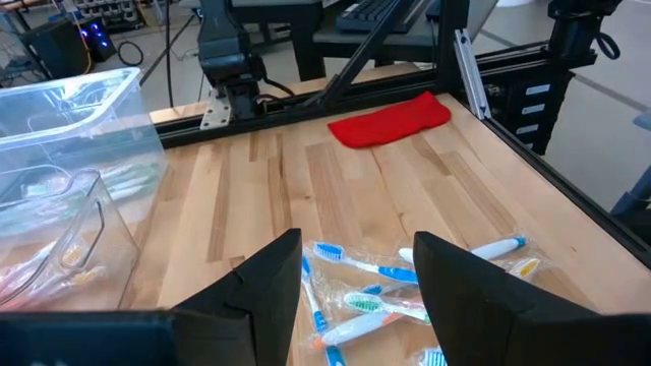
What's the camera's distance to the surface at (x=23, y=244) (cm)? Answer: approximately 41.9 centimetres
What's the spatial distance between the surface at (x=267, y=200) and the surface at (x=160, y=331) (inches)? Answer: approximately 15.5 inches
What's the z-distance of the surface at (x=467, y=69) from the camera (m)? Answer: approximately 0.523 metres
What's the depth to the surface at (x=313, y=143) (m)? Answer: approximately 0.514 metres
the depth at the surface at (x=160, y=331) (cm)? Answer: approximately 3.6 centimetres
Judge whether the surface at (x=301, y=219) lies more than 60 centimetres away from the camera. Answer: no
